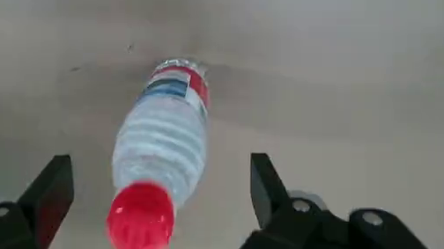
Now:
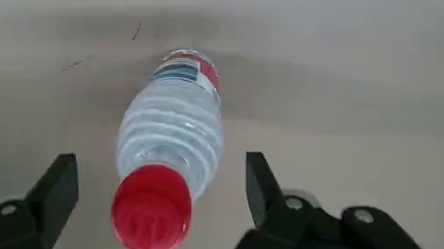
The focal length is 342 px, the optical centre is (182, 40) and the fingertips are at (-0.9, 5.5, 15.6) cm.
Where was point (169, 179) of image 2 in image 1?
[155, 196]
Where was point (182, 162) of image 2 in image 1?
[167, 178]
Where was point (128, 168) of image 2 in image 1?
[122, 179]
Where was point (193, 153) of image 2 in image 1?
[177, 170]
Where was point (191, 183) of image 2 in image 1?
[176, 194]
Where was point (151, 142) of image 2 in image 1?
[140, 161]
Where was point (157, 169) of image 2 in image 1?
[144, 186]
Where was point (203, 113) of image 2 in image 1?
[187, 134]
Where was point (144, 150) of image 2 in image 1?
[135, 166]
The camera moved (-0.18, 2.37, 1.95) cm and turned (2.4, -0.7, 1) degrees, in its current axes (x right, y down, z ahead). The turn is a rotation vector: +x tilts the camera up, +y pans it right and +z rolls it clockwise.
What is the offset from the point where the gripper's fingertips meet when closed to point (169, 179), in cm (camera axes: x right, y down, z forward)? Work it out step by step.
Same point in image 1: (155, 196)
Lens distortion: small
With the camera's turn undone = (155, 196) rotated by (-2.4, 0.7, -1) degrees = (162, 214)
Parallax in y = 214 − 179 = 35 px
Pixels from centre = 214 − 40 = 174 px
Depth = (focal length × move down − pixels from centre × move ahead) / parallax = (342 × 2.37 − 174 × 1.95) / 35 = (810.54 − 339.3) / 35 = 471.24 / 35 = 13.5 cm
Right of the camera = (x − centre x) × depth / focal length = (169 − 182) × 13.5 / 342 = -0.5 cm
Down from the camera = (y − centre y) × depth / focal length = (179 − 40) × 13.5 / 342 = 5.5 cm
From the fingertips = (right, down, depth) − fingertips = (-0.5, 5.5, 13.5) − (-0.9, 5.5, 15.6) = (0.4, 0.0, -2.1) cm
If I closed now, would that point be between the fingertips? yes
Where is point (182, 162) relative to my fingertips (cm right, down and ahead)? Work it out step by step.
Same point in image 1: (167, 178)
Lens distortion: small
With the camera's turn undone = (167, 178) rotated by (-2.4, 0.7, -1) degrees = (174, 195)
Parallax in y = 195 − 162 = 33 px
Pixels from centre = 195 − 40 = 155 px
Depth = (focal length × move down − pixels from centre × move ahead) / parallax = (342 × 2.37 − 155 × 1.95) / 33 = (810.54 − 302.25) / 33 = 508.29 / 33 = 15.4 cm
Right of the camera = (x − centre x) × depth / focal length = (182 − 182) × 15.4 / 342 = 0.0 cm
Down from the camera = (y − centre y) × depth / focal length = (162 − 40) × 15.4 / 342 = 5.5 cm
From the fingertips = (right, down, depth) − fingertips = (0.0, 5.5, 15.4) − (-0.9, 5.5, 15.6) = (0.9, 0.0, -0.2) cm
If I closed now, would that point be between the fingertips? yes
